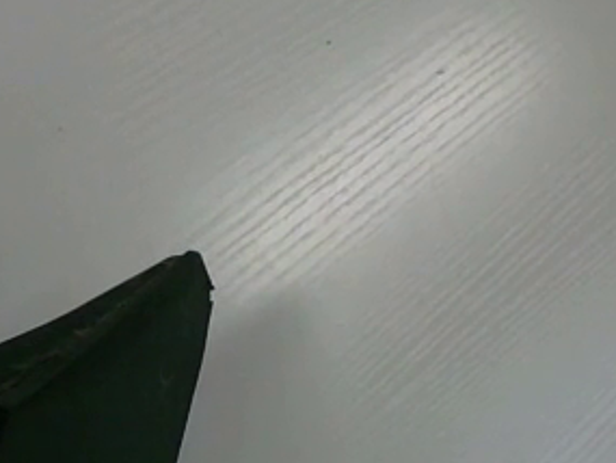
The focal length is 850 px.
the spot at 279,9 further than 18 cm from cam yep
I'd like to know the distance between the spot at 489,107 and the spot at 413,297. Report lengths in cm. 8.4 cm
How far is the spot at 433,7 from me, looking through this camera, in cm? 33.9 cm
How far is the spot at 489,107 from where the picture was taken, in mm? 341 mm
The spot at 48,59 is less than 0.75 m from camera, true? yep
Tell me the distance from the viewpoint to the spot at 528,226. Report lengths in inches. 13.5 in
